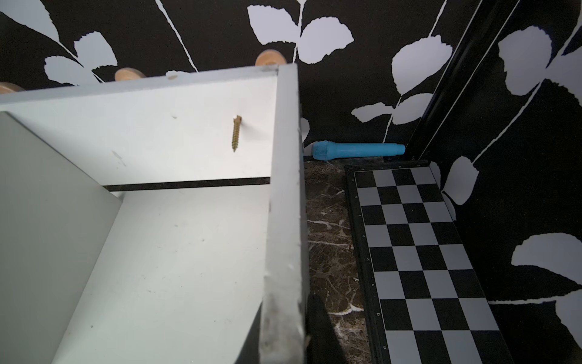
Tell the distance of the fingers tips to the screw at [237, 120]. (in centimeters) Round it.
The gap from the gripper tips to the screw at [237, 120] is around 11 centimeters.
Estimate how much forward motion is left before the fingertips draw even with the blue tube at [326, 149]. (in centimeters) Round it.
The blue tube at [326, 149] lies ahead of the gripper tips, along the gripper axis, by 42 centimeters.
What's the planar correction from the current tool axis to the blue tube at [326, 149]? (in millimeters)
To line the gripper up with the blue tube at [326, 149] in its own frame, it should move 85 millimeters to the right and 60 millimeters down.
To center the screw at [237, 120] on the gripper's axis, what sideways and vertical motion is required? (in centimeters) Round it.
To center the screw at [237, 120] on the tool axis, the gripper moves 4 centimeters to the left and 6 centimeters up.
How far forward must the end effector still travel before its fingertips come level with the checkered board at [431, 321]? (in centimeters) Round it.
The axial distance from the jaws to the checkered board at [431, 321] is 13 centimeters.
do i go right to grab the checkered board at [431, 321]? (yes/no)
Yes.
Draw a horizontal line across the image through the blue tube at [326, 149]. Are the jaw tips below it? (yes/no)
Yes.
